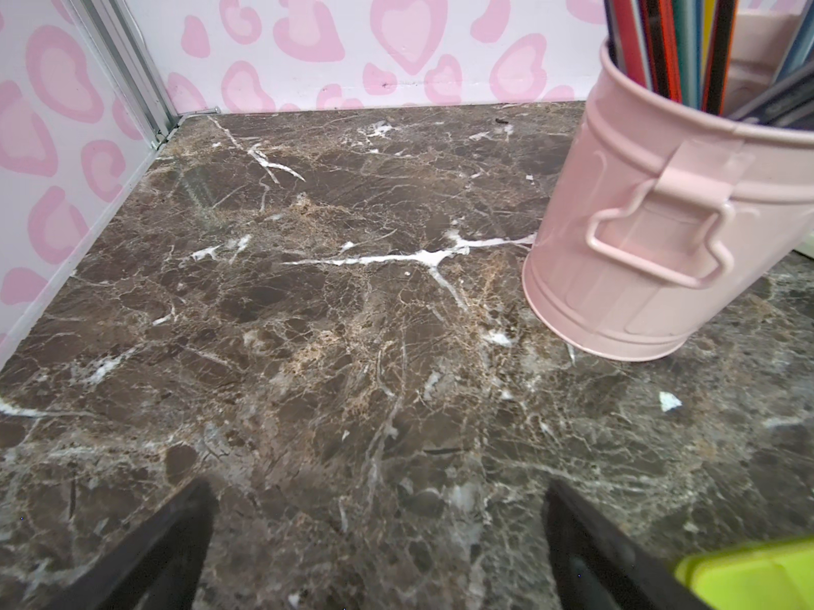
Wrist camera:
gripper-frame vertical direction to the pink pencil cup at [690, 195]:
up
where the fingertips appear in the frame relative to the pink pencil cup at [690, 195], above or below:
below
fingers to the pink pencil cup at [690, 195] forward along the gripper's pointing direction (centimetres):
4.8
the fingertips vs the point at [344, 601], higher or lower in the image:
higher
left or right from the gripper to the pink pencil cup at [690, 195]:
right
